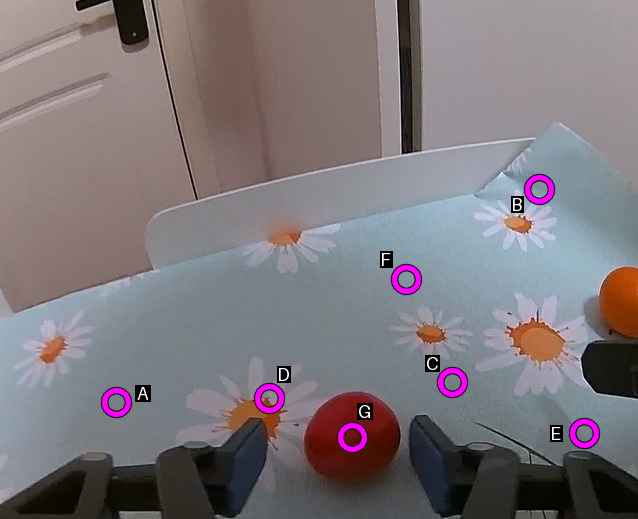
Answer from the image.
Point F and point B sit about 12 centimetres from each other.
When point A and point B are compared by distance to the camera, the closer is point A.
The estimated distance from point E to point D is 13 centimetres.
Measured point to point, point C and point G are 6 centimetres apart.
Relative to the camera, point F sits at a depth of 24 centimetres.
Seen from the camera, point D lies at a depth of 19 centimetres.
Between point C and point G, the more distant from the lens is point C.
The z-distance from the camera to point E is 15 centimetres.
